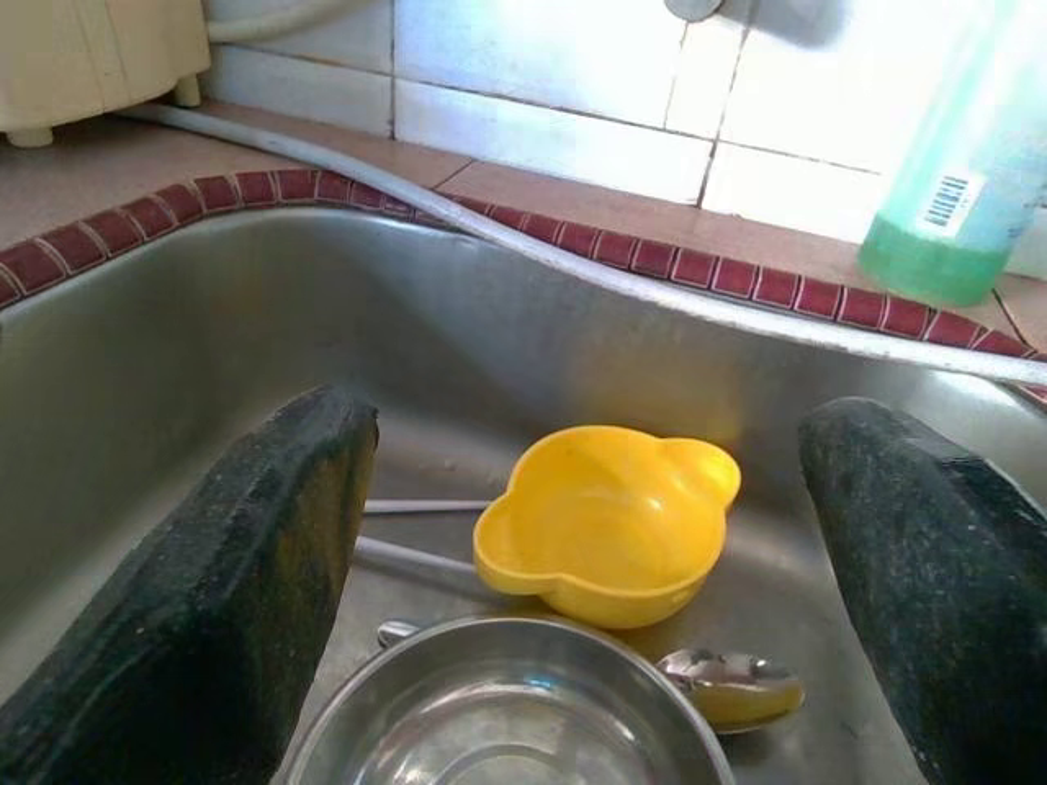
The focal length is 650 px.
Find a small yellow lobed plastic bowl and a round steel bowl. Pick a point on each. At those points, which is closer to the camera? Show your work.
Small yellow lobed plastic bowl: at (606, 524), depth ≈ 34.1 cm
Round steel bowl: at (509, 720), depth ≈ 28.4 cm
Depths: 28.4 < 34.1
Closer: round steel bowl
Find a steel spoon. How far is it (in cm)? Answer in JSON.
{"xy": [732, 677], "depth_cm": 29.4}
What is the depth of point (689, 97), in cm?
34.7
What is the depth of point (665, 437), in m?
0.351
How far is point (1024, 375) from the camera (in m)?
0.260
